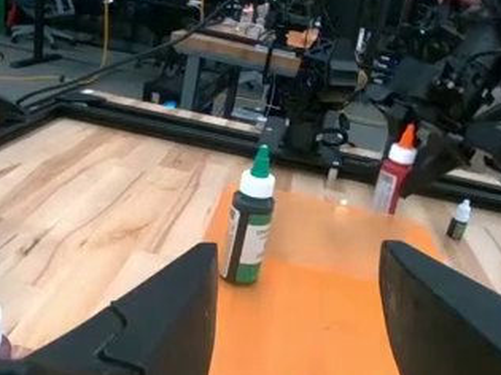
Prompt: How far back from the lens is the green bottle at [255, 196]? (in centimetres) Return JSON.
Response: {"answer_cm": 41.7}

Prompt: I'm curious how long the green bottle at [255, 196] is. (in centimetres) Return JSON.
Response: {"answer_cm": 12.0}

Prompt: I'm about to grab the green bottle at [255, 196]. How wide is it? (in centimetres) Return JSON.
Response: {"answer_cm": 3.4}

